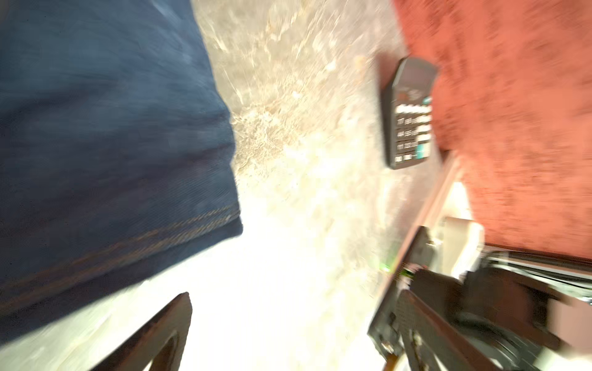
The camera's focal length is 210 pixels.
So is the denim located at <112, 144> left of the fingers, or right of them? It's left for the denim located at <112, 144>.
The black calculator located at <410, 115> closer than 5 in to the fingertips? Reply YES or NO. NO.
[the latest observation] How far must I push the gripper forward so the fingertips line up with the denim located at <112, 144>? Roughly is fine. About 3 in.
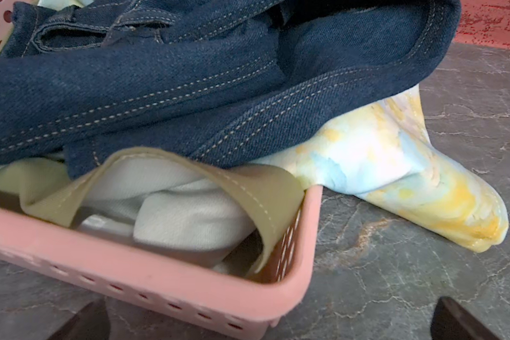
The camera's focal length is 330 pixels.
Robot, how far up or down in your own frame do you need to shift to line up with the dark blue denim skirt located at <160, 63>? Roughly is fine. Looks like 2 in up.
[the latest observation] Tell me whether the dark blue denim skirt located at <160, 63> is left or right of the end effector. Left, that's it.
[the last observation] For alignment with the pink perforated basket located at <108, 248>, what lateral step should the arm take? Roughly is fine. It comes to 2 in left.
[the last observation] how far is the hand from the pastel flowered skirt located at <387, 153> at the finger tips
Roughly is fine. About 4 in.
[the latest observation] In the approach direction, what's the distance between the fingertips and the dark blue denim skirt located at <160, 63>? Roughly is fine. About 3 in.
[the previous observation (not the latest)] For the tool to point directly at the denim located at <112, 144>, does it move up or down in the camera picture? It has to go up to point at the denim located at <112, 144>.
